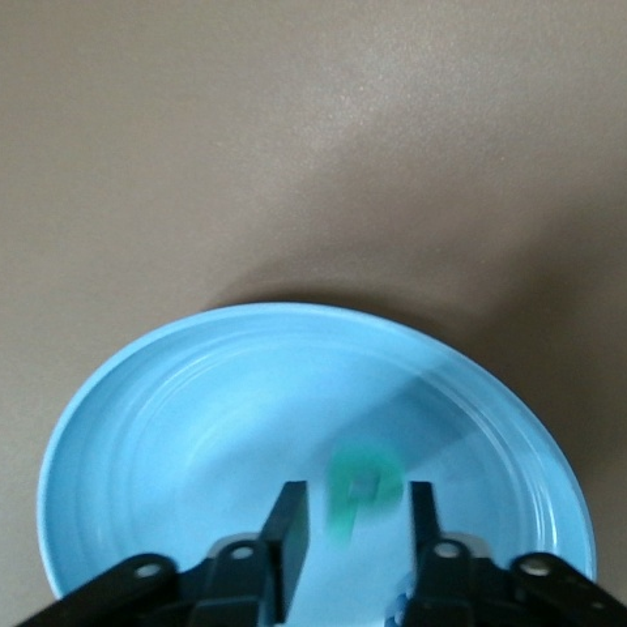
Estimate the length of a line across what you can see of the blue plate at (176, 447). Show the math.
Real size ≈ 17.3 cm
Edge pixels: (43, 464), (567, 464)
Size in the image = 567 - 43 = 524 px
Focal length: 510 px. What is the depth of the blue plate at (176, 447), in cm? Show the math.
Distance = focal length · real size / size in the image = 510 · 17.3 / 524 = 16.8 cm
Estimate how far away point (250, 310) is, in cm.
15.1
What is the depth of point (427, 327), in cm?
17.5
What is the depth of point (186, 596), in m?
0.108
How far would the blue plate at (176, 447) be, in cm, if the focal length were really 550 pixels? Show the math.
Distance = focal length · real size / size in the image = 550 · 17.3 / 524 = 18.2 cm
